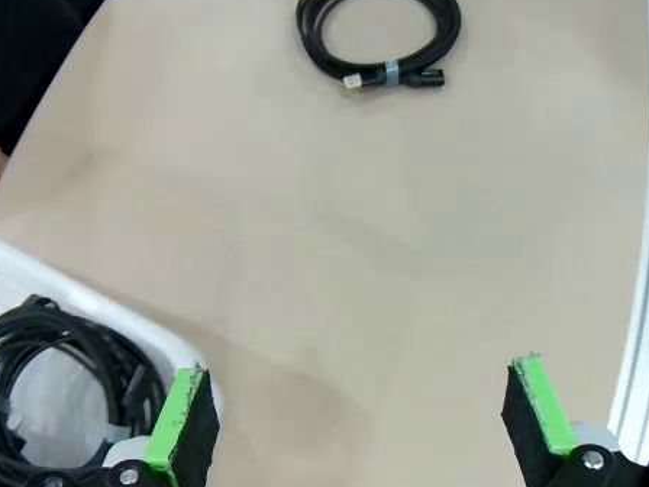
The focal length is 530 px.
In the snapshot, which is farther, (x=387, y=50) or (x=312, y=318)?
(x=387, y=50)

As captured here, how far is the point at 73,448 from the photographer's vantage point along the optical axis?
370 millimetres

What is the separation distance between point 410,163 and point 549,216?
121mm

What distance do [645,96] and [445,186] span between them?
224 mm

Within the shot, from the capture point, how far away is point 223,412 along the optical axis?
37.2 centimetres

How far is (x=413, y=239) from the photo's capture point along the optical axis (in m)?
0.398

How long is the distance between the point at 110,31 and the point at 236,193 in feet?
0.879

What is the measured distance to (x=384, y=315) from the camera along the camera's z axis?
1.254 ft

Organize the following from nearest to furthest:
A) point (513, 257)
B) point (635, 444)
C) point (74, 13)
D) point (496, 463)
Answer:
point (496, 463) → point (513, 257) → point (635, 444) → point (74, 13)

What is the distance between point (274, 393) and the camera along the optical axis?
1.224 feet

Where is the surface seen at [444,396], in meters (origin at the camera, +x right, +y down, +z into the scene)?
(0.084, 0.109, 0.358)

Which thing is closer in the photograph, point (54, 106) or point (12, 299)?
point (12, 299)

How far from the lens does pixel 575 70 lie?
43.1 cm

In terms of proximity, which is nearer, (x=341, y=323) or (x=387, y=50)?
(x=341, y=323)

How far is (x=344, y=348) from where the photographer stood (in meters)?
0.378

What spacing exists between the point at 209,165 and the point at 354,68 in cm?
15.0

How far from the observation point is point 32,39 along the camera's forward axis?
0.544m

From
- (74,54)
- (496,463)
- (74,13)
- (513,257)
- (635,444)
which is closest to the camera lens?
(496,463)

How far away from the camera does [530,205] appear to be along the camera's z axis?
1.298 feet

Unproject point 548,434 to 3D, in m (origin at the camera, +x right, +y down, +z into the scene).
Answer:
(0.047, 0.041, 0.100)

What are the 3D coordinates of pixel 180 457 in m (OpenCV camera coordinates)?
(-0.032, 0.047, 0.106)

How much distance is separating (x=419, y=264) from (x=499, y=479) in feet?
0.560

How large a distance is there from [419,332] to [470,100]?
0.675ft
